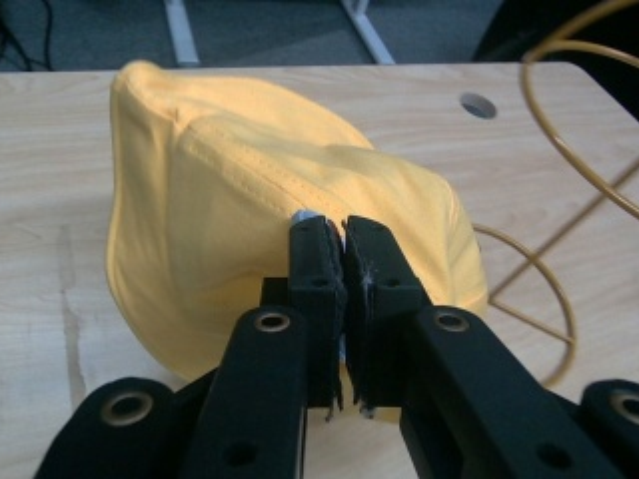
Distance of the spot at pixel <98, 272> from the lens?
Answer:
~303 millimetres
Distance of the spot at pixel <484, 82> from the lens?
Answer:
~584 millimetres
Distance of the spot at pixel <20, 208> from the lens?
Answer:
~316 millimetres
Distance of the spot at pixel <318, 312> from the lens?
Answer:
~81 millimetres
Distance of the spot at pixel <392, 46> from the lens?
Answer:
~1771 millimetres
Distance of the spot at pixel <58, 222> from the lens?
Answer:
~318 millimetres
